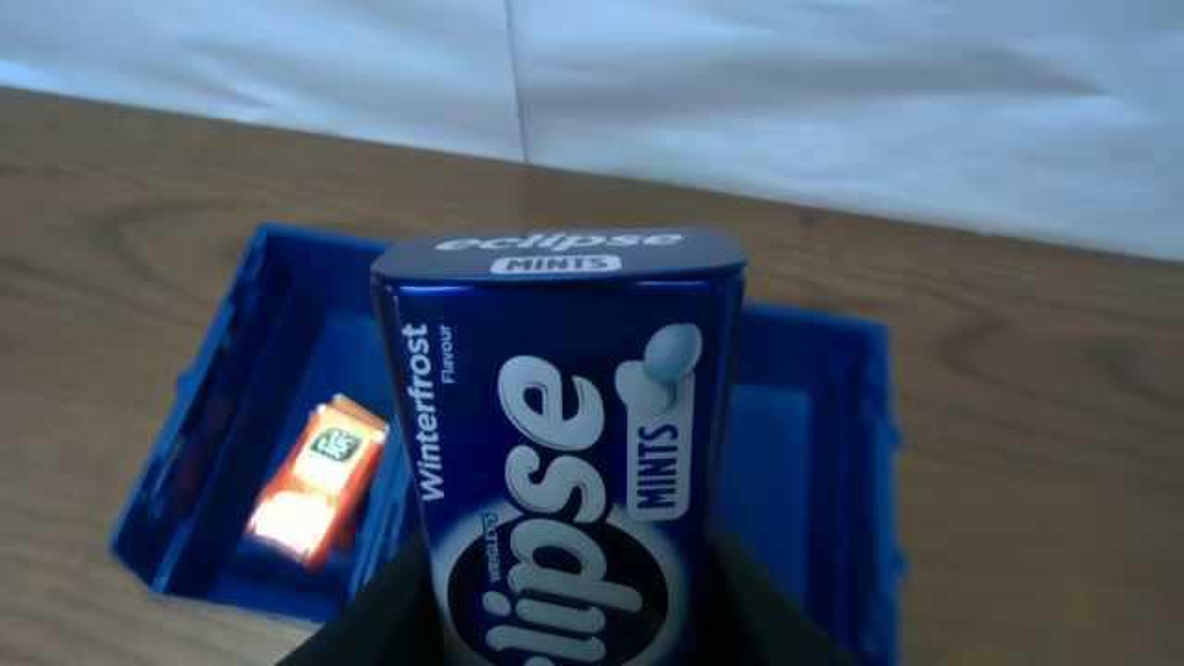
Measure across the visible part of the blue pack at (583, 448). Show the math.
Actual size ≈ 3.2 cm
Opposite edges: (410, 454), (720, 444)
Apparent size = √((720 - 410)² + (454 - 444)²) = 310 px
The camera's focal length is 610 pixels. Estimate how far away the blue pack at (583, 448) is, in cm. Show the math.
Distance from the camera = focal length × actual size / apparent size = 610 × 3.2 / 310 = 6.3 cm
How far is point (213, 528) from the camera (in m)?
0.277
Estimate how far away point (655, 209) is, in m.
0.400
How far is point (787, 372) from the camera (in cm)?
32.3
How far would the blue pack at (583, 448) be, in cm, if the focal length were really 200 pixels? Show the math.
Distance from the camera = focal length × actual size / apparent size = 200 × 3.2 / 310 = 2.1 cm
